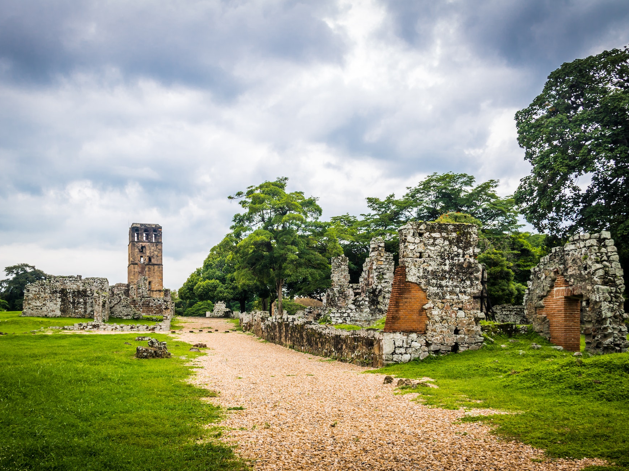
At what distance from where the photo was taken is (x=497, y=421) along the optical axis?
6188 millimetres

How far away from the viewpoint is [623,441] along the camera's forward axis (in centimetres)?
505

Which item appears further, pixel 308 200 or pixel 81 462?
pixel 308 200

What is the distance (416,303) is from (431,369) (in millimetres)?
2258

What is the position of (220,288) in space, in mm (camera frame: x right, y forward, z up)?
(-13400, 55793, -7598)

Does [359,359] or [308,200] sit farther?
[308,200]

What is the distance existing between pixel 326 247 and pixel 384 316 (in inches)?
619

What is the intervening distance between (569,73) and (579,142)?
14.9 feet

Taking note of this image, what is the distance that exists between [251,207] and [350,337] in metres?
18.3

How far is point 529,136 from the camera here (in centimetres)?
2374

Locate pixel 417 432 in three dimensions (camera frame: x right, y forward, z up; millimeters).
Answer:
(1547, 5995, -2989)

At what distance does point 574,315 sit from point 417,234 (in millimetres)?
5235

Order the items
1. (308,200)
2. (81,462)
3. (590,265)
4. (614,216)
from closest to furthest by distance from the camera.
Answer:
(81,462) → (590,265) → (614,216) → (308,200)

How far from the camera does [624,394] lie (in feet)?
22.3

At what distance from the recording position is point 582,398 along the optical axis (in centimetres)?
698

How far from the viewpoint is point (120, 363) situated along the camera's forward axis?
39.2 ft

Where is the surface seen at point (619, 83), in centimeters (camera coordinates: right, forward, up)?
(1653, 2186, 828)

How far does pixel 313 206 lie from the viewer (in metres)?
33.5

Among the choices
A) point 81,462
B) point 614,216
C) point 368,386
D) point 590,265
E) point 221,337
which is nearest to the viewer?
point 81,462

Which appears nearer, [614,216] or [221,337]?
[614,216]

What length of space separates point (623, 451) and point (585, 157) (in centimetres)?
1991

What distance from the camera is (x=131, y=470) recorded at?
443cm

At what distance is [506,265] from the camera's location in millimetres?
29621
